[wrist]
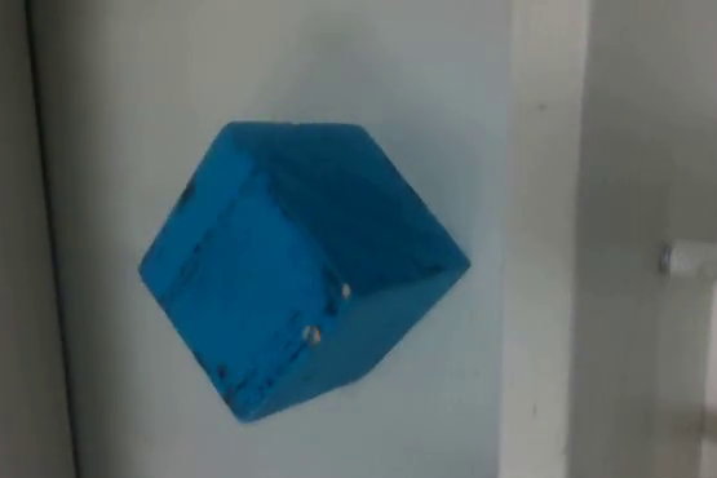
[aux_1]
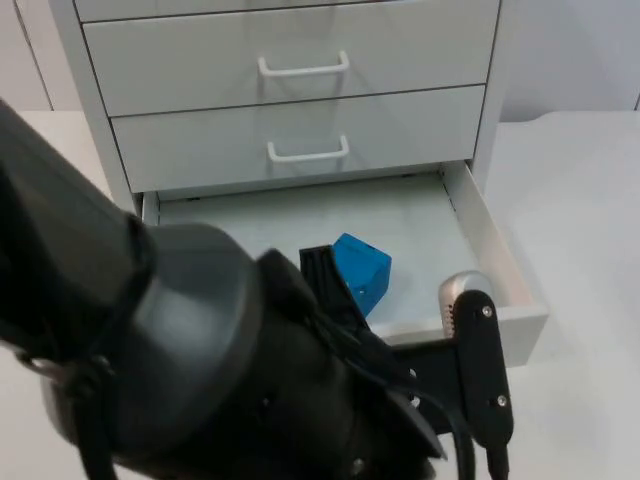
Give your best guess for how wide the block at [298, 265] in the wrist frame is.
7 centimeters.
